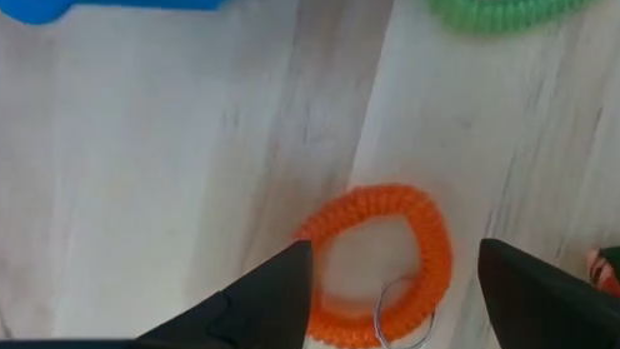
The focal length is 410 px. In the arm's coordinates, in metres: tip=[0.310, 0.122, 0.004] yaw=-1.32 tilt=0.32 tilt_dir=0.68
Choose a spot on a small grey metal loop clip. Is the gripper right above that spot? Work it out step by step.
Small grey metal loop clip: at (398, 330)
Spot straight below the gripper: (403, 247)
Offset right in the picture ~ -0.001 m
Offset up in the picture ~ -0.025 m
Picture right, in the arm's axes = (cos(yaw), sin(yaw)) = (cos(-1.32), sin(-1.32)) = (0.248, -0.969)
Picture up, in the arm's axes = (-sin(yaw), cos(yaw)) = (0.969, 0.248)
Move = offset right * picture right + offset up * picture up = -0.001 * (0.248, -0.969) + (-0.025) * (0.969, 0.248) = (-0.024, -0.005) m
Goal = tip + move = (0.310, 0.122) + (-0.024, -0.005) = (0.286, 0.117) m
Length of the move = sqrt((-0.024)**2 + (-0.005)**2) = 0.025 m
Lined up (within 0.02 m)? 0.025 >= 0.02, so no
